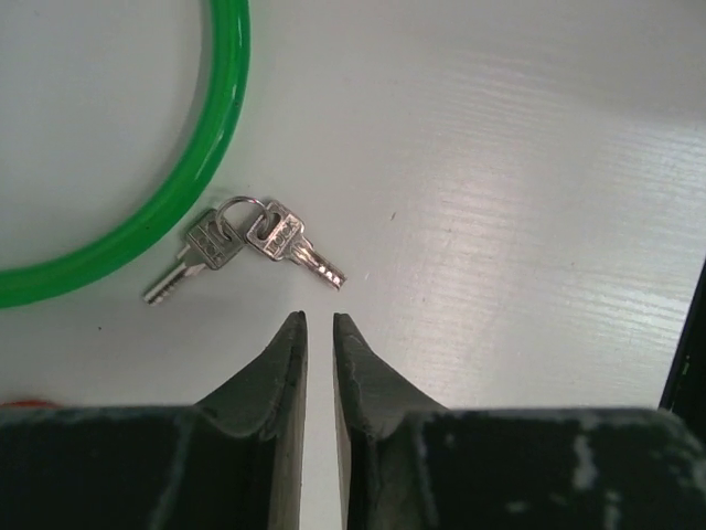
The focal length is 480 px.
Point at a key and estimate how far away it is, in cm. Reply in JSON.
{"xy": [281, 242], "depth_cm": 17.2}
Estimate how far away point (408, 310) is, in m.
0.184
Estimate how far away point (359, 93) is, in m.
0.167
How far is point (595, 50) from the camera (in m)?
0.177
